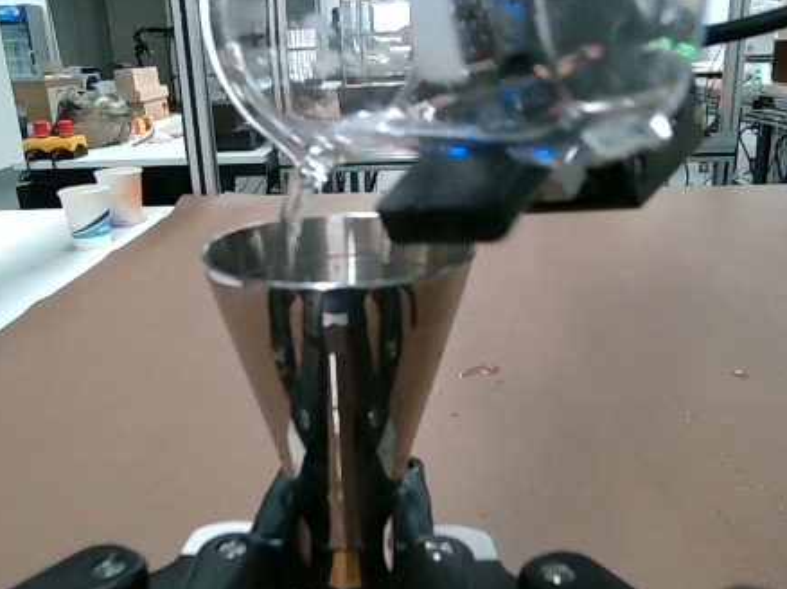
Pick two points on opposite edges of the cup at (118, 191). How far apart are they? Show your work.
True span ≈ 9.4 cm
Opposite edges: (118, 167), (120, 226)
Apparent span = √((120 - 118)² + (226 - 167)²) = 59 px
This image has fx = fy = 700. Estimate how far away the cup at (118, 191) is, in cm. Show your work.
Distance = focal length · true span / apparent span = 700 · 9.4 / 59 = 111.5 cm
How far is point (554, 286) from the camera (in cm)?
75.1
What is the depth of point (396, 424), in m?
0.12
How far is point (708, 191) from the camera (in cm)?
117.4
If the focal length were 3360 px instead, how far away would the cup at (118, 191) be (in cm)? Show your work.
Distance = focal length · true span / apparent span = 3360 · 9.4 / 59 = 535.3 cm
